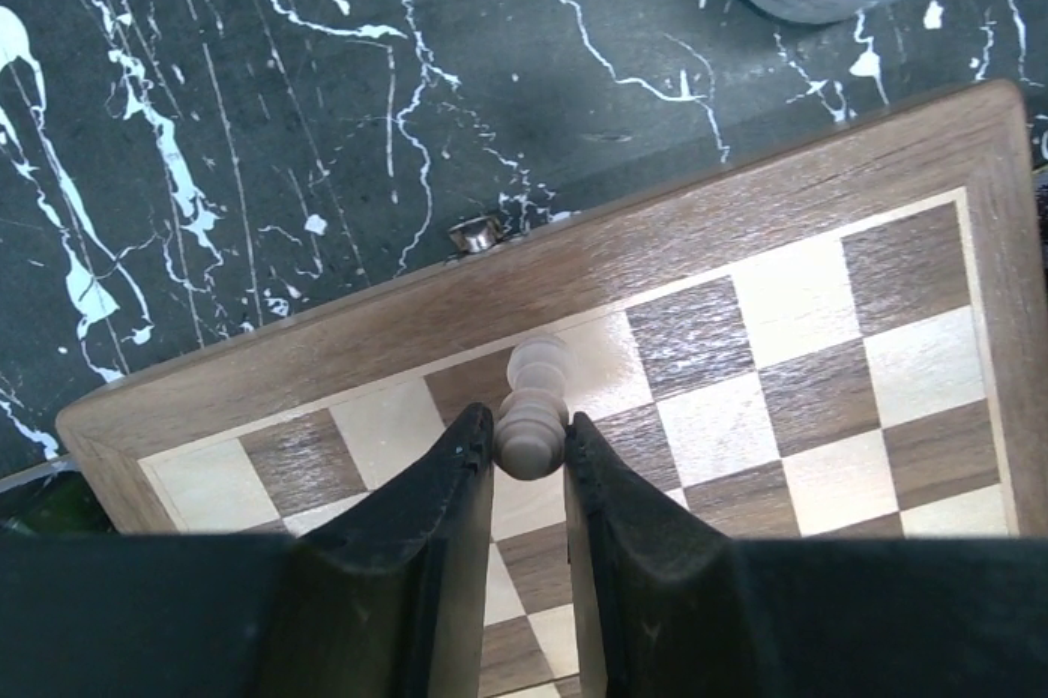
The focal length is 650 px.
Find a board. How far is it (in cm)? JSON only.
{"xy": [795, 308], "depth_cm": 18.0}
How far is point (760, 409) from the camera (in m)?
0.190
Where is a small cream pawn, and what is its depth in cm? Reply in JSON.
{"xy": [533, 409], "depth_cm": 13.3}
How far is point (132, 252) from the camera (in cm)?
20.4
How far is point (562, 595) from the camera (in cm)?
21.1
